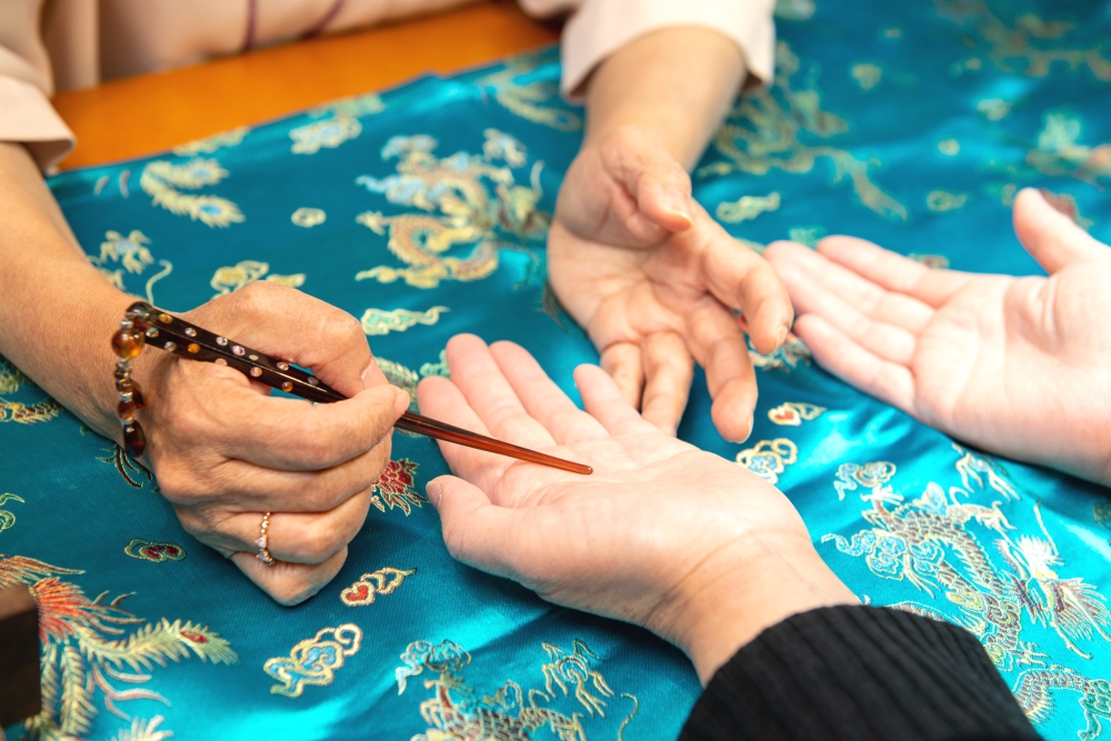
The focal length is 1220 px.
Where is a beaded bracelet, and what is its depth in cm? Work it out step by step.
Location: (124, 380)
Opposite edges: (131, 457), (132, 304)
Apparent span = sqrt((132 - 131)^2 + (457 - 304)^2) = 153 px
Actual span ≈ 6.0 cm
Depth = focal length * actual span / apparent span = 1220 * 6.0 / 153 = 47.8 cm
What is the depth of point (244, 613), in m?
0.508
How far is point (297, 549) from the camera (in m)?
0.493
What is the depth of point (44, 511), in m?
0.531
